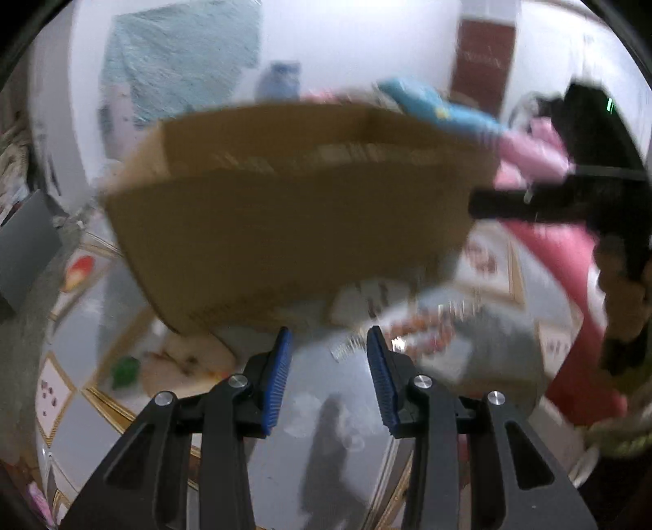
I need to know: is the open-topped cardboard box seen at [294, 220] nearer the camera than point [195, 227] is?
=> Nope
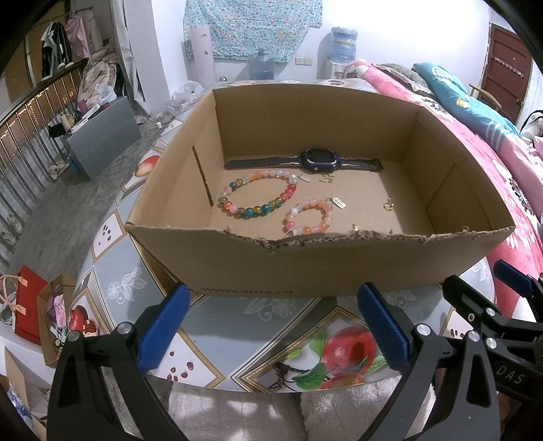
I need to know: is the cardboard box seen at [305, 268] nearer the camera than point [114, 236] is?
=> Yep
